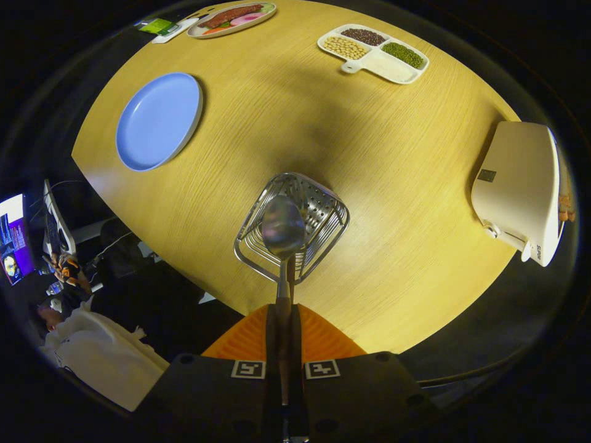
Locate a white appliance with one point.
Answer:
[521, 187]

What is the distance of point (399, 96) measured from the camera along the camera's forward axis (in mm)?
209

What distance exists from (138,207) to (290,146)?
1.021ft

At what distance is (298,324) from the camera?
0.109m

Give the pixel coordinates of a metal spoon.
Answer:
(282, 226)

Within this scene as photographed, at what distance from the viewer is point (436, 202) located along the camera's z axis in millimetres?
248

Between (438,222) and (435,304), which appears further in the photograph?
(435,304)

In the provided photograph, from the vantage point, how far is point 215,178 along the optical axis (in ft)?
0.891

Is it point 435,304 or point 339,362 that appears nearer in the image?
point 339,362

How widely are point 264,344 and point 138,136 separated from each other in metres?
0.414

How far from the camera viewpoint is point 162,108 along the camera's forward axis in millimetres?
239

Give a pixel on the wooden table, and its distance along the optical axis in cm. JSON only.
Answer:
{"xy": [392, 160], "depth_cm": 24.0}

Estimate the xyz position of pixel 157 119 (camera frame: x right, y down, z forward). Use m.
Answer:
(-0.237, -0.210, 0.246)

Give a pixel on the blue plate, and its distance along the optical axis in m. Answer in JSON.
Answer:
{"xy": [158, 120], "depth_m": 0.247}

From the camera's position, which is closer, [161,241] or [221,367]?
[221,367]

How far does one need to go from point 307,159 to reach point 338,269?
0.602 feet

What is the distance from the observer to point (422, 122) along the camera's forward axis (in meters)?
0.217

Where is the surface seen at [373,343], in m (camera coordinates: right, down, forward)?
(0.173, 0.295, 0.331)

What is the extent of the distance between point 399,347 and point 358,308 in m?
0.219

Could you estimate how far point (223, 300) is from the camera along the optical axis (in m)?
0.334

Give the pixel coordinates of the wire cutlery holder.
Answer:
[325,212]

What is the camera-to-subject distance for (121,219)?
0.324m
